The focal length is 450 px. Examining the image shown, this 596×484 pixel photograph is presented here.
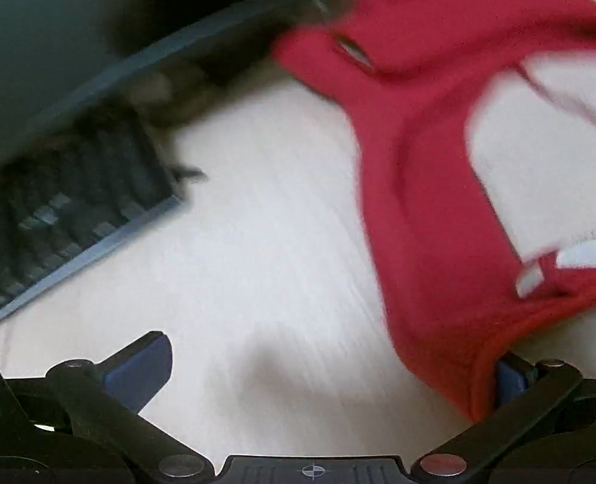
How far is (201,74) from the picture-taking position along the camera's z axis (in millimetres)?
462

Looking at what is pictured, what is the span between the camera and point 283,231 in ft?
0.93

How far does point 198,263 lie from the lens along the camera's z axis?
0.943ft

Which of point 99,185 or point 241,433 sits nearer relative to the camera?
point 241,433

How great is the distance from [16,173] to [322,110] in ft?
0.94

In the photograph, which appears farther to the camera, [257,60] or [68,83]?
[257,60]

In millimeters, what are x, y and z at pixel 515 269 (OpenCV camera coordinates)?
(109, 15, 199)

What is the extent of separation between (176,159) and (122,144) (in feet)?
0.19

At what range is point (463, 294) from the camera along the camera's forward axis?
0.20m

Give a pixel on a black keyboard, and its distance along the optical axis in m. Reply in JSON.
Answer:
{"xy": [13, 247], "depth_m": 0.302}

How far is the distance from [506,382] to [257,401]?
141mm

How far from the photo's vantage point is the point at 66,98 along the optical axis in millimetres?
303

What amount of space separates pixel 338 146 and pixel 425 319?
0.17 meters

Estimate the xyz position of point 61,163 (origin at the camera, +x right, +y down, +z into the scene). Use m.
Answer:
(-0.203, -0.065, 0.329)

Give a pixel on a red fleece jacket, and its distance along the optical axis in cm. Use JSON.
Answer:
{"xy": [430, 169], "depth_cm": 27.0}

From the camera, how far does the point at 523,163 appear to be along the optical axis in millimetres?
254

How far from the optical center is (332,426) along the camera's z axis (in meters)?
0.19

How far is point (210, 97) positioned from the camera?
1.456ft
